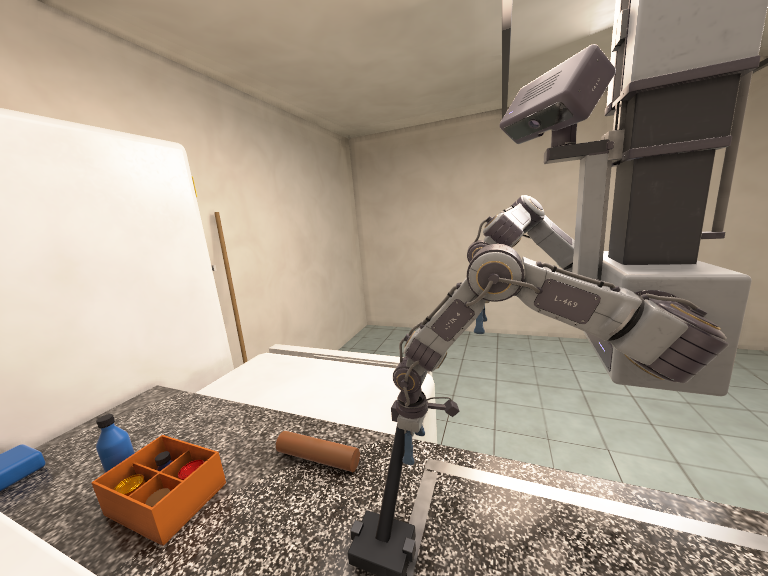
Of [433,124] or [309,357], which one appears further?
[433,124]

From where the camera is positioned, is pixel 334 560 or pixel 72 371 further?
pixel 72 371

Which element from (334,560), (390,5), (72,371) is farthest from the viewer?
(390,5)

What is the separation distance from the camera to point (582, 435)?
6.592 feet

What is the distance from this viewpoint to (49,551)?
0.373 meters

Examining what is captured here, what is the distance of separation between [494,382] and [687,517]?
2179mm

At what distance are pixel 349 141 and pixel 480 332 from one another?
378.3 cm

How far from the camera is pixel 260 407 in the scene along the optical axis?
1.080 metres

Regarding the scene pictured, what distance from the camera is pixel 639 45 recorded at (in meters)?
0.473

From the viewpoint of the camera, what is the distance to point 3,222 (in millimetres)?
896

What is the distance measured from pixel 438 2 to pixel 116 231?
1.828 m

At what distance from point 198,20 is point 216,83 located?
0.652 m

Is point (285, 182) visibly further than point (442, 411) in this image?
Yes

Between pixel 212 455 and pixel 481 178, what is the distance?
11.457 ft

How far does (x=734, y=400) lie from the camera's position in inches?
87.43

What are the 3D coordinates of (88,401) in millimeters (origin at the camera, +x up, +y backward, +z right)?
(-419, -1086, -1092)

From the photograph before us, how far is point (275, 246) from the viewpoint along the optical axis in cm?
261.8

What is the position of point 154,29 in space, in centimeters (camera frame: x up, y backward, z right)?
(132.3, -150.4, -117.4)

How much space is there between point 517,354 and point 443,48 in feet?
9.213

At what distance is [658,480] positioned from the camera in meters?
1.649

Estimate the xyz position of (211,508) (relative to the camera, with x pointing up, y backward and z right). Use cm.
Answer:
(-52.7, -70.2, -41.2)

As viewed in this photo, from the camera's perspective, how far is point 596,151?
1.841ft

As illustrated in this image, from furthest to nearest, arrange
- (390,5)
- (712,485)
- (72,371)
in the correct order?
(712,485) > (390,5) > (72,371)
